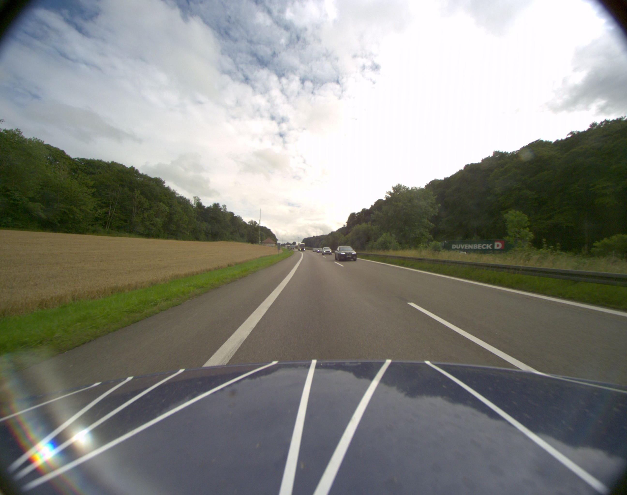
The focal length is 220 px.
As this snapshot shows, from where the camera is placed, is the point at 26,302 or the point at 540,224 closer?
the point at 26,302

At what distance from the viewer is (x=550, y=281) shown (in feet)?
22.3

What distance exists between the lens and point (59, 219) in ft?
169

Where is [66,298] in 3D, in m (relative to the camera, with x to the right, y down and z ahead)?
(-10.17, 1.99, 9.02)

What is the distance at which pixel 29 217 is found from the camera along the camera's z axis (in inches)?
1925

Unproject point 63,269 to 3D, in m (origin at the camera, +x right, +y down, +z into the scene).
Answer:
(-16.84, 1.30, 14.73)

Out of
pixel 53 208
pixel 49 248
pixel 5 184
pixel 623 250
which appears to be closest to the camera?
pixel 623 250

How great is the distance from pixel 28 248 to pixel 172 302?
30.3 meters

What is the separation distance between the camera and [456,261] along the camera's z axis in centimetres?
1281

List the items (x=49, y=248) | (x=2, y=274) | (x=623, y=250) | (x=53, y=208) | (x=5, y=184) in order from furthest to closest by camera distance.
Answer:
(x=53, y=208), (x=5, y=184), (x=49, y=248), (x=623, y=250), (x=2, y=274)

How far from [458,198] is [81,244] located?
98.3 meters

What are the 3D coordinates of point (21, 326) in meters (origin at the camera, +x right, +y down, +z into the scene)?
(-8.15, 2.12, 6.12)

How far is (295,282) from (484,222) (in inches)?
3286

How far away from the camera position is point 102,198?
72.0 m

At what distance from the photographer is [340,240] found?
6640 centimetres

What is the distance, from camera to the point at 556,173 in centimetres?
5021

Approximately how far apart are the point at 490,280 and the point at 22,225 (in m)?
78.3

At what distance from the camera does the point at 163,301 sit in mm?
6572

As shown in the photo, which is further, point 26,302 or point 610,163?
point 610,163

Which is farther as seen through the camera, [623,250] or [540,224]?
[540,224]

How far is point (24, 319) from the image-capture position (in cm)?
757

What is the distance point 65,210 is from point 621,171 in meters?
118

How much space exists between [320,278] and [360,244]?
32967 mm
